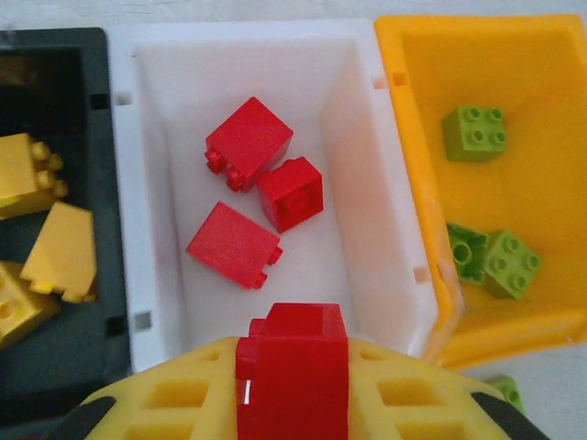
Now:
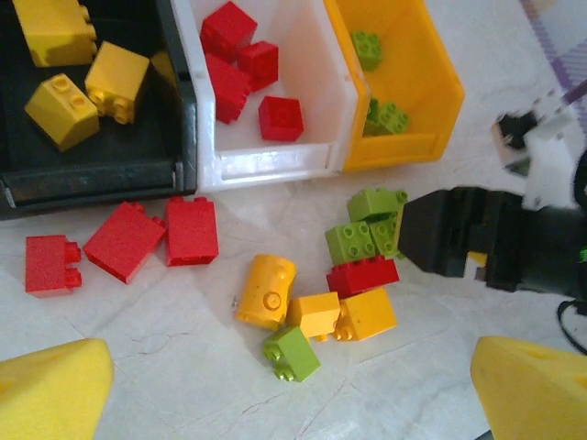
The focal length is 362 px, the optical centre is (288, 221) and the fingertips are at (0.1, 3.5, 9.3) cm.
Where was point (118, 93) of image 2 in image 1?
[67, 285]
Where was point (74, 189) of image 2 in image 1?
out of view
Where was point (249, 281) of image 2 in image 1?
out of view
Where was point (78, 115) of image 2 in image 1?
[9, 327]
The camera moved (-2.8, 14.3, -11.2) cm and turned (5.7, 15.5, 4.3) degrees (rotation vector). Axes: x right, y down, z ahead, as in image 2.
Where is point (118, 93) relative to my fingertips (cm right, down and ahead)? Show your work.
In image 1: (67, 285)
Lens distortion: small
Without the rotation = (67, 285) rotated by (-5.7, -15.5, -4.3) degrees = (-100, 370)
Shift in y = 370 - 93 = 277 px
Pixels from centre = 370 - 221 = 149 px
Depth = (focal length · move down - pixels from centre · move ahead) / shift = (362 · 14.3 - 149 · (-11.2)) / 277 = (5176.6 - (-1668.8)) / 277 = 6845.4 / 277 = 24.7 cm
Right of the camera = (x - centre x) · depth / focal length = (118 - 288) · 24.7 / 362 = -11.6 cm
Down from the camera = (y - centre y) · depth / focal length = (93 - 221) · 24.7 / 362 = -8.7 cm
Offset = (right, down, depth) - fingertips = (-11.6, -8.7, 24.7) - (0.1, 3.5, 9.3) = (-11.7, -12.2, 15.4) cm
If I closed now, would that point be between the fingertips? no
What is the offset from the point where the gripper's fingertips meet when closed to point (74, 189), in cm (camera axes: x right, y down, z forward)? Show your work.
In image 1: out of view, so can't triangulate
Depth by eye ≈ 21.4 cm
Right of the camera = (x - centre x) · depth / focal length = (74 - 288) · 21.4 / 362 = -12.7 cm
Down from the camera = (y - centre y) · depth / focal length = (189 - 221) · 21.4 / 362 = -1.9 cm
Offset = (right, down, depth) - fingertips = (-12.7, -1.9, 21.4) - (0.1, 3.5, 9.3) = (-12.8, -5.4, 12.1) cm
If I closed now, would that point be between the fingertips? no
